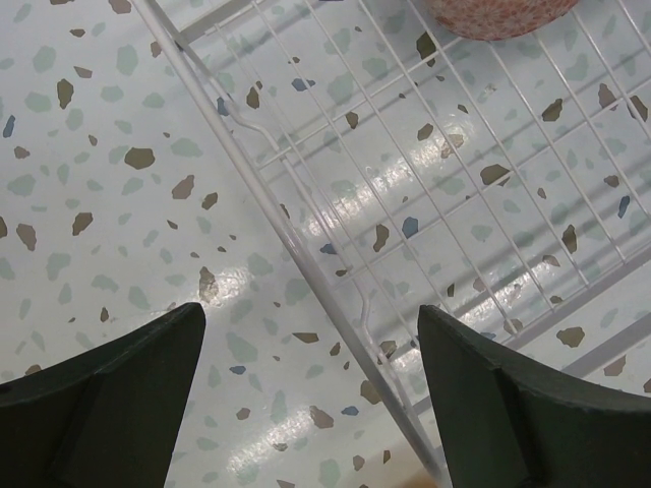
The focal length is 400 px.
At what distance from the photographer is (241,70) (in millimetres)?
279

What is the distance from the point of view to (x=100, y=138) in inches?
10.98

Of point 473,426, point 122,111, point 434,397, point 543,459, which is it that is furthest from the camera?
point 122,111

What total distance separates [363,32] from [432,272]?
17.8cm

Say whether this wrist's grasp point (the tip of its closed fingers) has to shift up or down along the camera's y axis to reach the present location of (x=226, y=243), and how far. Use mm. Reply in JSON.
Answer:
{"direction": "up", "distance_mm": 27}

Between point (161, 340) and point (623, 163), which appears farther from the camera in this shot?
point (623, 163)

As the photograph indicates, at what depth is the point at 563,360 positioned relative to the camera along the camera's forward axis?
0.282 m

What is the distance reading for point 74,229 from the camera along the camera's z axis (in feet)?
0.917

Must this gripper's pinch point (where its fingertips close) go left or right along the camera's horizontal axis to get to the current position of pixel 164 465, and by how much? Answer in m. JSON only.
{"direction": "left", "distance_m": 0.040}

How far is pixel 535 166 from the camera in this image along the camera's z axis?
0.281 metres

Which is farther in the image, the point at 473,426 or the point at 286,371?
the point at 286,371

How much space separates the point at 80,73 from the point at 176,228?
0.425 feet

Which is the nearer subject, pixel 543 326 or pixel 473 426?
pixel 473 426

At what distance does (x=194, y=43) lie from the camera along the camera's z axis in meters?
0.278

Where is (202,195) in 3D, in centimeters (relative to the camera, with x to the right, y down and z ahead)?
(-9.1, -3.6, 28.0)

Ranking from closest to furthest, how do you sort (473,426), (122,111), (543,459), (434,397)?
(543,459), (473,426), (434,397), (122,111)

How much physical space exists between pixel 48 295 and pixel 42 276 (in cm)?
1.4

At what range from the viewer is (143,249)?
28.0 cm

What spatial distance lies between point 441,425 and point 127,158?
0.267 metres

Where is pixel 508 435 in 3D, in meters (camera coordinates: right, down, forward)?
(0.034, 0.037, 0.076)

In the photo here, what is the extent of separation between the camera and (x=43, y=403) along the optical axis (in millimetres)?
65

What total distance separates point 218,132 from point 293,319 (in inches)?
6.70

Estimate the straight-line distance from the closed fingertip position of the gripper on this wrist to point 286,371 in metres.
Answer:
0.150

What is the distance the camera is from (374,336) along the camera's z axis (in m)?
0.282

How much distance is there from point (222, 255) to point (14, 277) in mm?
150

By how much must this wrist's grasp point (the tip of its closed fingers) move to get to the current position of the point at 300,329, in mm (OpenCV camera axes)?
(-14, 34, 133)

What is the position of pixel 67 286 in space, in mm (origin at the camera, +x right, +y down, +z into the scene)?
(-189, 28, 280)
